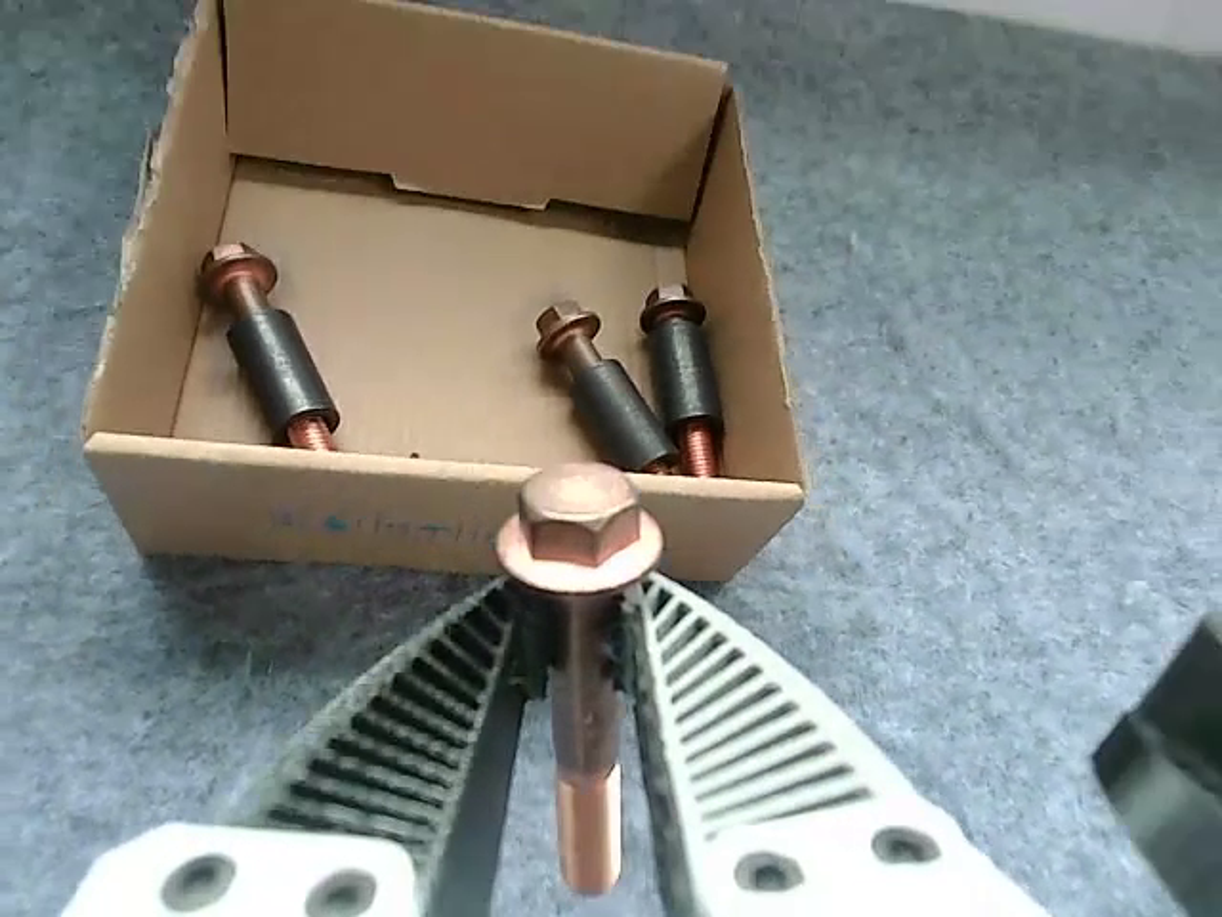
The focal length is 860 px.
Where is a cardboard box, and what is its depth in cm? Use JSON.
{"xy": [440, 172], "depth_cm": 27.4}
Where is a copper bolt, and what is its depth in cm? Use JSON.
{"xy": [579, 543], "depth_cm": 10.7}
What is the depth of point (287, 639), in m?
0.204
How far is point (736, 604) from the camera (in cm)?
23.7
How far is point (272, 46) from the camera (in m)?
0.244
